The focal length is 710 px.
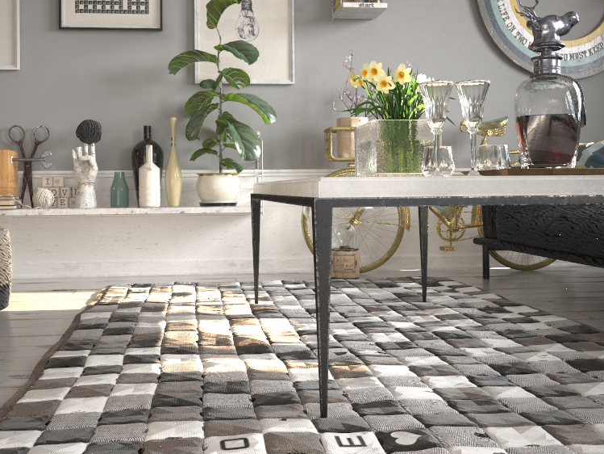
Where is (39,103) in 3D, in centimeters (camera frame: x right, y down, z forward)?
(-148, -69, 392)

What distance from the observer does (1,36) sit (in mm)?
3843

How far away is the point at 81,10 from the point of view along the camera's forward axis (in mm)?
3902

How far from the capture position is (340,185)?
4.77ft

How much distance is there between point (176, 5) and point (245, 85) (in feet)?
2.01

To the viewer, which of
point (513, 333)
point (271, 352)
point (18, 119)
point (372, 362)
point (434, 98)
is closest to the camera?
point (434, 98)

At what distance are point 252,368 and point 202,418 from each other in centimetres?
38

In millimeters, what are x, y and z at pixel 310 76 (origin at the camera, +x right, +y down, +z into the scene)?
(47, -884, 4153)

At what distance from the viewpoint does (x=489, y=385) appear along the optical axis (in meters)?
1.75

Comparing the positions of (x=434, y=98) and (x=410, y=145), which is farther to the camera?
(x=410, y=145)

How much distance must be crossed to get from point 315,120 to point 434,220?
0.93 m

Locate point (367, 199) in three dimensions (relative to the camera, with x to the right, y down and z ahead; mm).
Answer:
(132, -57, 1454)

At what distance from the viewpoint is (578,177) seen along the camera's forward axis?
1541 millimetres

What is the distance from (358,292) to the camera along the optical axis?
10.6ft

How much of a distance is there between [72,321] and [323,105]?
2117 millimetres

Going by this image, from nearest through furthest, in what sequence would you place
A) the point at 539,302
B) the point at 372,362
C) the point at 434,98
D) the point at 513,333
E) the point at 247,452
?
1. the point at 247,452
2. the point at 434,98
3. the point at 372,362
4. the point at 513,333
5. the point at 539,302

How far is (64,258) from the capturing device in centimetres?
398

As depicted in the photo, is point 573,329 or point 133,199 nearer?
point 573,329

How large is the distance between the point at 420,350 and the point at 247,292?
4.15 feet

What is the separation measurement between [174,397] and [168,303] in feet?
4.57

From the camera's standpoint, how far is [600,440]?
1.37m

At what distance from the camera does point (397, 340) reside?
2241 mm

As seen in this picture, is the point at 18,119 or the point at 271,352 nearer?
the point at 271,352
